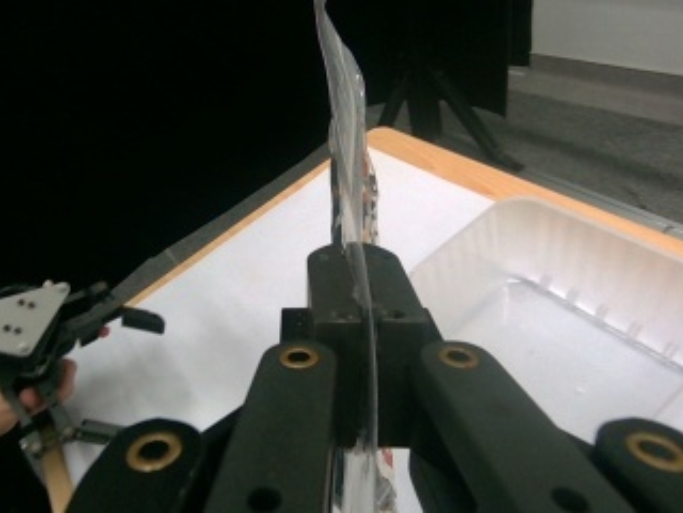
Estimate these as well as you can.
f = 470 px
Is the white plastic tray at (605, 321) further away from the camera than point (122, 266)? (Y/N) N
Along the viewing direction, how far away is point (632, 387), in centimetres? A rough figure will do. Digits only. 36
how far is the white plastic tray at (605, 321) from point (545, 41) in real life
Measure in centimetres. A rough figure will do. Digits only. 170
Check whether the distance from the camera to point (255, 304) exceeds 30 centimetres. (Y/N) Y
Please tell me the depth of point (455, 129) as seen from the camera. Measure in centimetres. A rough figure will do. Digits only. 175
